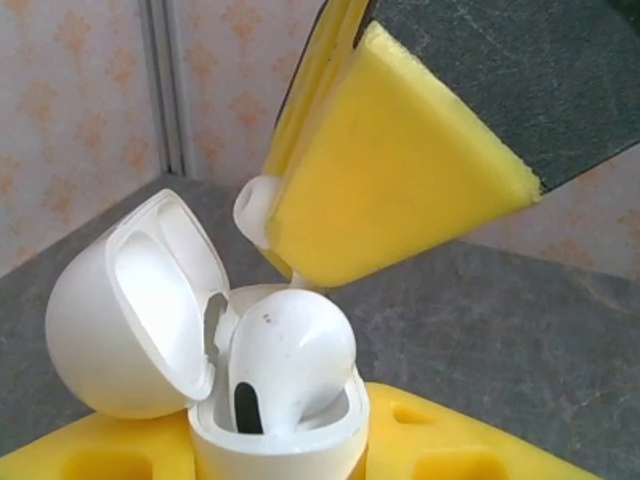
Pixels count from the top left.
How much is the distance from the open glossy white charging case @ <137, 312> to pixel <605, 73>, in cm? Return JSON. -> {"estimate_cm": 7.4}
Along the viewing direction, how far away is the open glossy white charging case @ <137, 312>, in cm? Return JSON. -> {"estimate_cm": 6.8}
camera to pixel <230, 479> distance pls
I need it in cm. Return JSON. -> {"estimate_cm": 6.7}
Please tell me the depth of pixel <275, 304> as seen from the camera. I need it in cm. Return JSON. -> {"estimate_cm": 7.6}
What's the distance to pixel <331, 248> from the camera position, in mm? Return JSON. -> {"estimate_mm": 100}
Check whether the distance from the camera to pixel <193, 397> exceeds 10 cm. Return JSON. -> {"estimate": false}
